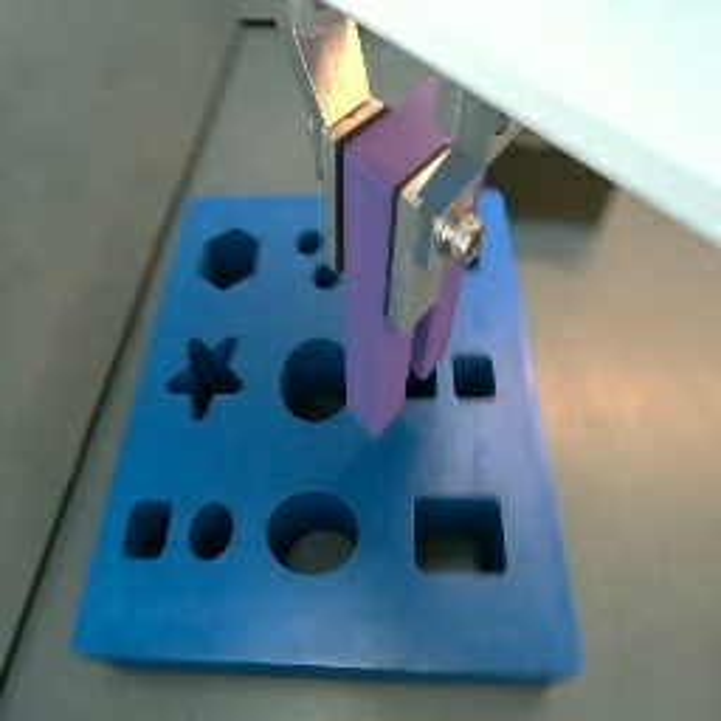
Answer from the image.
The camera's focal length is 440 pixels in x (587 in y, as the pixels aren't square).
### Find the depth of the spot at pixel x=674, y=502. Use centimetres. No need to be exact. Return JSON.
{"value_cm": 26}

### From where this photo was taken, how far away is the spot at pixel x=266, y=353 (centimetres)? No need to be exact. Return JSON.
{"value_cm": 26}

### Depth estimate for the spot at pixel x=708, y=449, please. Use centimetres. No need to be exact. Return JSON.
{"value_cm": 28}

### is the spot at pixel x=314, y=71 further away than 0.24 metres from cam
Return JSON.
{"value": false}

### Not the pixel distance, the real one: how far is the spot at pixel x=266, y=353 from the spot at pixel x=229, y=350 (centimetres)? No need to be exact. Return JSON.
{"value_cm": 3}

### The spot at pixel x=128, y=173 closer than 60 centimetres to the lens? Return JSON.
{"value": true}

